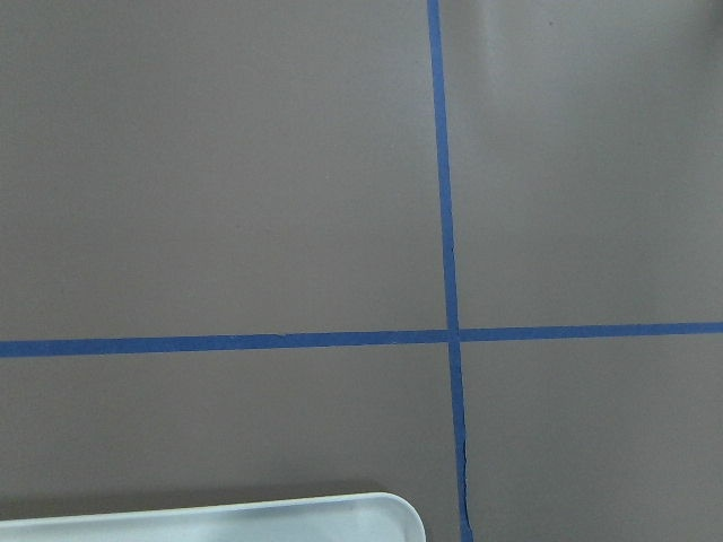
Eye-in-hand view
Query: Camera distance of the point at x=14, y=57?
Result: approx. 349 mm
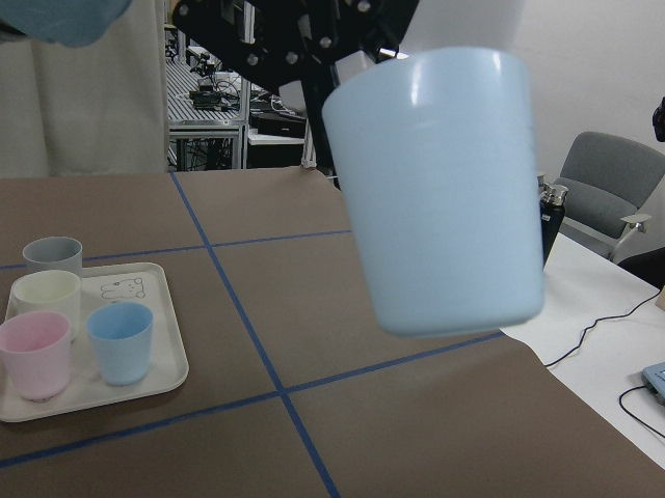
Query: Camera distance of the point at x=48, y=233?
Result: approx. 903 mm
